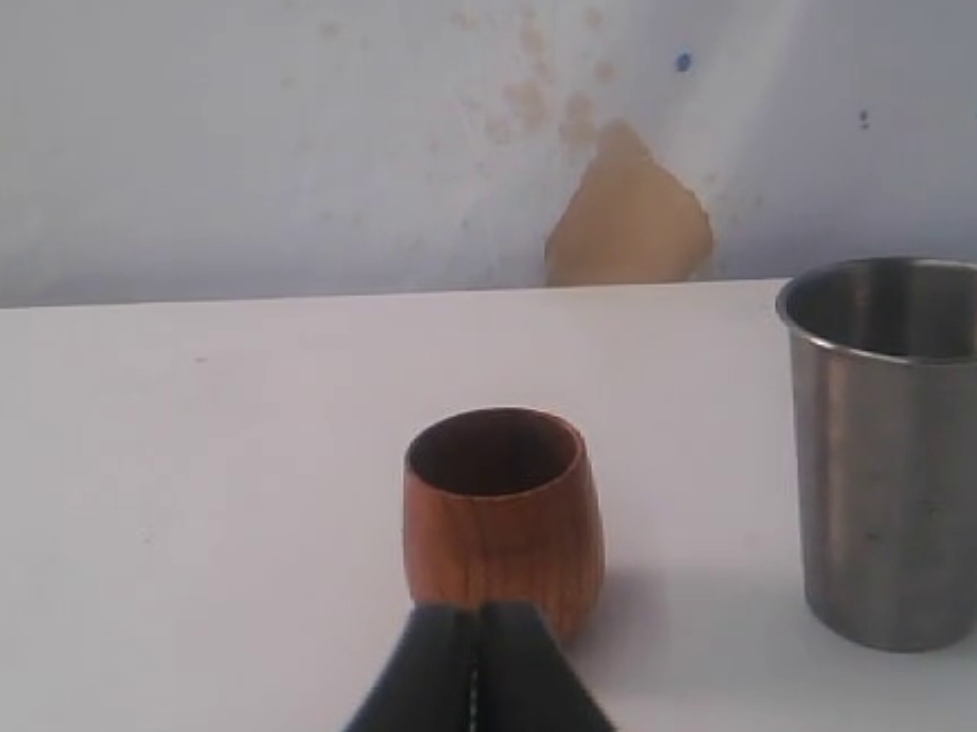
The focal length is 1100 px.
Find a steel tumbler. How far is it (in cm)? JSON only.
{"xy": [919, 457], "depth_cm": 35.2}
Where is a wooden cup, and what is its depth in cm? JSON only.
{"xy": [503, 524], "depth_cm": 38.3}
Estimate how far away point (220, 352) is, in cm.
71.7
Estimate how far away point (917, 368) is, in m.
0.34
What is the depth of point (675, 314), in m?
0.71
